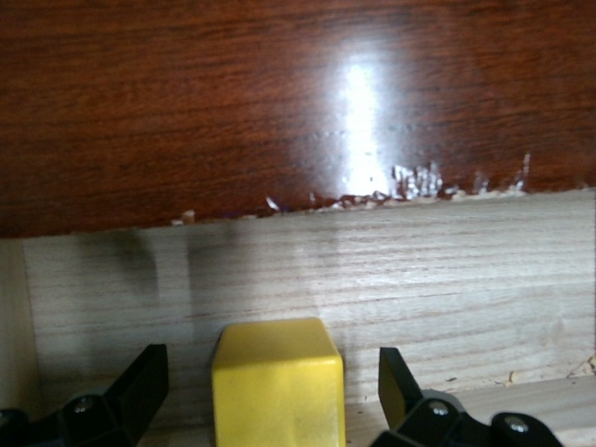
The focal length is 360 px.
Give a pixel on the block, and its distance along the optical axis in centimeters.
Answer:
[276, 382], 13.3 centimeters

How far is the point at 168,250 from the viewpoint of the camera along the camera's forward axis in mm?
175

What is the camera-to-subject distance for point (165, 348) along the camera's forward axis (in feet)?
0.484

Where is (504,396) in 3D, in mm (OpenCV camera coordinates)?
(108, 91, 189)

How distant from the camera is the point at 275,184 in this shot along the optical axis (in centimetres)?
9.1

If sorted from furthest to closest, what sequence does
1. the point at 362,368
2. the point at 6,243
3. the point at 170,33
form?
the point at 362,368
the point at 6,243
the point at 170,33

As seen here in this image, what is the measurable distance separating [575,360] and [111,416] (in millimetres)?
233

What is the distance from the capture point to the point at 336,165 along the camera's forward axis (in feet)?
0.303

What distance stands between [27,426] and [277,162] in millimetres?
104

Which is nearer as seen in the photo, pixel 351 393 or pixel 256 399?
pixel 256 399

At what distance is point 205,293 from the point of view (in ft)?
0.584

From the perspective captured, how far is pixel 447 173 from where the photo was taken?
0.095 metres

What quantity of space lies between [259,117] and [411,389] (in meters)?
0.096

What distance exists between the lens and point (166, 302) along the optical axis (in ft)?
0.578

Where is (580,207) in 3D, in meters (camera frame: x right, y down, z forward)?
(0.154, -0.010, 0.195)

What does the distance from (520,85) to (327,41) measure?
2.11 inches

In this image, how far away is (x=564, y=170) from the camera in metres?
0.099

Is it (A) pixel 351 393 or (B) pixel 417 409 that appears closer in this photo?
(B) pixel 417 409
